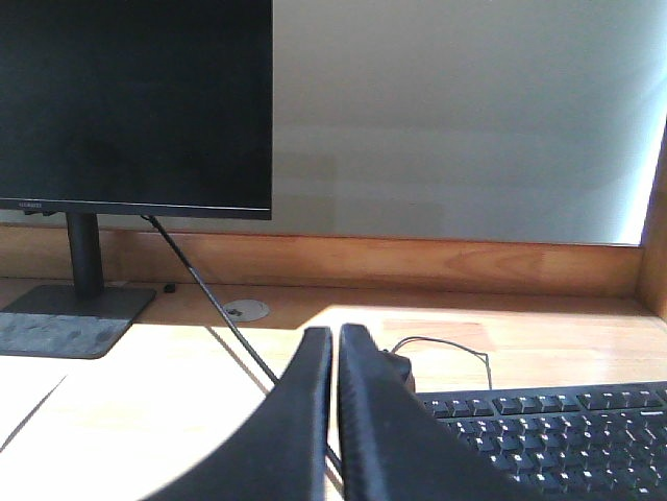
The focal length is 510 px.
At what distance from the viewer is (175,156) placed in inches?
21.80

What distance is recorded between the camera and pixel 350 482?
88mm

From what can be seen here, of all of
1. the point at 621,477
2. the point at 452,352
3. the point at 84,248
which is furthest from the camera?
the point at 84,248

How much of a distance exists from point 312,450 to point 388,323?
2.000 ft

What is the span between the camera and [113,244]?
2.477 ft

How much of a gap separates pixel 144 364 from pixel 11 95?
319 millimetres

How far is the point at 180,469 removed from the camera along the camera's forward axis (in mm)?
424

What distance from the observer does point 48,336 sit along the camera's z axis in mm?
605

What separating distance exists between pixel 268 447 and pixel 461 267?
0.718m

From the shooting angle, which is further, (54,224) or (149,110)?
(54,224)

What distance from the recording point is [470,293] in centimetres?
76.1

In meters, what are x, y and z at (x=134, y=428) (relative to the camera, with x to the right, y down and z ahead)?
(-0.178, 0.173, 0.468)

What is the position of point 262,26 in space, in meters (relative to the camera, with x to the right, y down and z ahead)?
(-0.070, -0.211, 0.518)

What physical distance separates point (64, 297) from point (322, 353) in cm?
70.3

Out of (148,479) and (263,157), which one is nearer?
(148,479)

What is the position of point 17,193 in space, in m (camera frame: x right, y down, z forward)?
(-0.347, -0.048, 0.571)

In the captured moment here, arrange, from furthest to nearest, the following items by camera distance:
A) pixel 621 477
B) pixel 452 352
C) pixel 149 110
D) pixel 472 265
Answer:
pixel 472 265, pixel 452 352, pixel 149 110, pixel 621 477

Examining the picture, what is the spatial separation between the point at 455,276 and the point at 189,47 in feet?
1.568

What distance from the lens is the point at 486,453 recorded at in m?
0.411

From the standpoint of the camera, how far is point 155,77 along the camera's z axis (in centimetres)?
53.5

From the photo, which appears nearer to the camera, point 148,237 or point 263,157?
point 263,157

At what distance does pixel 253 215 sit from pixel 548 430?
35.1cm

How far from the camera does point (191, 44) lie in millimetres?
526
